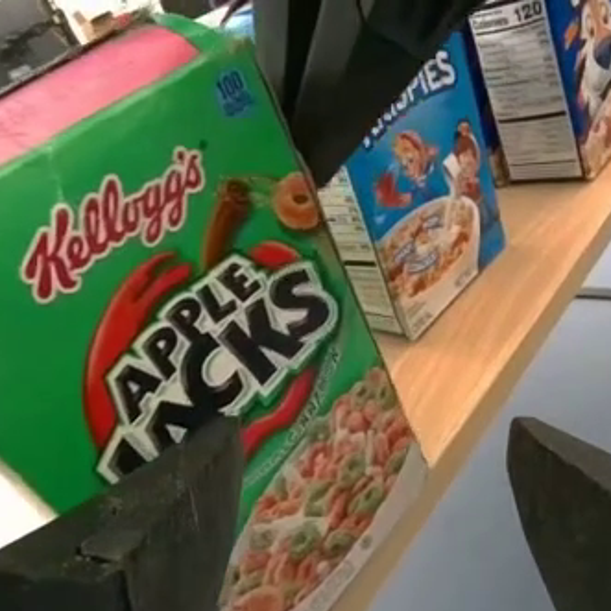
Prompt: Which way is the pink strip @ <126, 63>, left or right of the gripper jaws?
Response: Easy: left.

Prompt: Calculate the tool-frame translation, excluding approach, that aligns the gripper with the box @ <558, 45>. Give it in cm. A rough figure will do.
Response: It's 8 cm to the right and 8 cm up in the gripper's frame.

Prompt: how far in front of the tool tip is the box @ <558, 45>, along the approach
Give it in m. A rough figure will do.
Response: Still 0.17 m.

